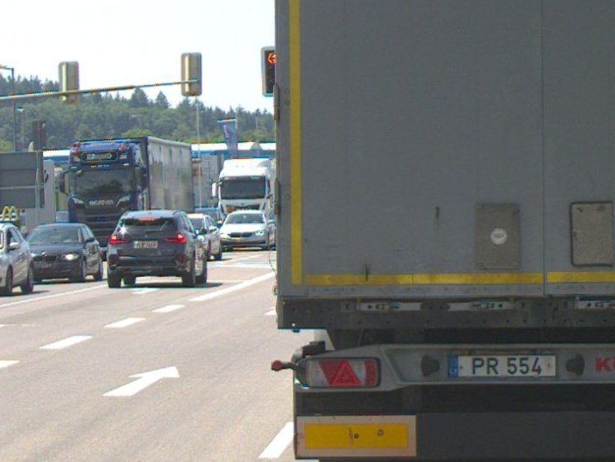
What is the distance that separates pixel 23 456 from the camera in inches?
748

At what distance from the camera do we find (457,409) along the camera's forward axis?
1468cm

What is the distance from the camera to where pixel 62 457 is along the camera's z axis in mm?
18986

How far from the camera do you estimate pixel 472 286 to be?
13630mm
